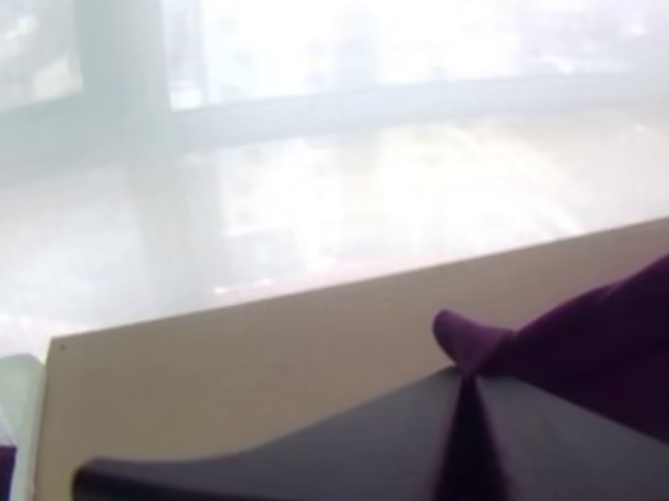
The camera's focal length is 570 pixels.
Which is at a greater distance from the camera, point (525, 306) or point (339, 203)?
point (339, 203)

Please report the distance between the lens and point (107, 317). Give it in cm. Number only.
100.9

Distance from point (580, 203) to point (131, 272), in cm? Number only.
88.5

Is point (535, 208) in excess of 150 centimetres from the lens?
no

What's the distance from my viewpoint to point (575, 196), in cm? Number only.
108.4

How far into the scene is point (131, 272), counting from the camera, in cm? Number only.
98.2

